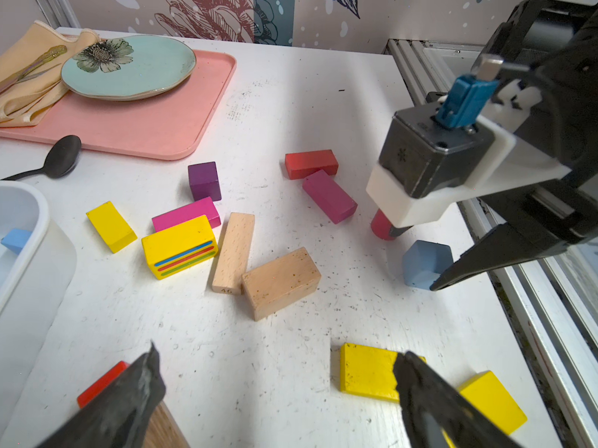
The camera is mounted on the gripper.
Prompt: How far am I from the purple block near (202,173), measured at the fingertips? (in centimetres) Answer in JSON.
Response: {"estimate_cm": 21.0}

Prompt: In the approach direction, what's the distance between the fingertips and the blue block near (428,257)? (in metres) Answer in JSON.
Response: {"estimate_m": 0.114}

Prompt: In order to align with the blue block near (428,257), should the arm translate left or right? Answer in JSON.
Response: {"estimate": "right"}

